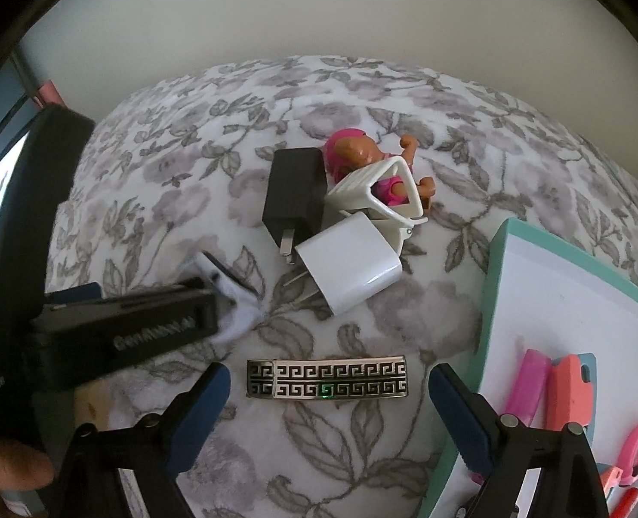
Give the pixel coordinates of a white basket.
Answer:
(377,192)

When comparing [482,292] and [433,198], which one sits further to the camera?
[433,198]

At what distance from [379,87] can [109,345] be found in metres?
0.324

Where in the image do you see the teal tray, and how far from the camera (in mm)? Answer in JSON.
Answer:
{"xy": [493, 289], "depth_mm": 113}

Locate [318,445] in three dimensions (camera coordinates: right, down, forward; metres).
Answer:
(-0.001, 0.094, 0.110)

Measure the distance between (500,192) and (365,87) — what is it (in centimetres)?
19.1

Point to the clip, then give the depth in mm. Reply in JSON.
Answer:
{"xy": [327, 383], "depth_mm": 112}

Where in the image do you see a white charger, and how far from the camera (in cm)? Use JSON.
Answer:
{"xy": [351, 263], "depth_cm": 12.8}

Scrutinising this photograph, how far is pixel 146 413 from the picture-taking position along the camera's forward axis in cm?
12.6

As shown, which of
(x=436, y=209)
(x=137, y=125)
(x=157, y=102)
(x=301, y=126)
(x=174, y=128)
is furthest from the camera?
(x=157, y=102)

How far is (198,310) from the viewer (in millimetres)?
97

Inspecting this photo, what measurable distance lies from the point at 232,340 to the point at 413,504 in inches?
5.49

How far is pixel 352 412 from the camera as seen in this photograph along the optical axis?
117 mm

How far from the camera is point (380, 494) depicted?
92mm

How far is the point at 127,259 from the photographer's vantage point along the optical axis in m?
0.189

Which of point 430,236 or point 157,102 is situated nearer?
point 430,236

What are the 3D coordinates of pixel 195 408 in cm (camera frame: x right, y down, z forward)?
(-4.3, 5.0, 7.3)

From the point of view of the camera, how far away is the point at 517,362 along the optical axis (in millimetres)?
109

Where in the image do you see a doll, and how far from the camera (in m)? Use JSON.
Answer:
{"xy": [357, 149], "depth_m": 0.151}

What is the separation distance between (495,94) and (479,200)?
221 millimetres

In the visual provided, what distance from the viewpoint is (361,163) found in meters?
0.153

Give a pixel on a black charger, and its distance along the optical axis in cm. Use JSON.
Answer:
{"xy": [295, 194], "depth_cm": 13.8}

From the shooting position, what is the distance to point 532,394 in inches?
3.61
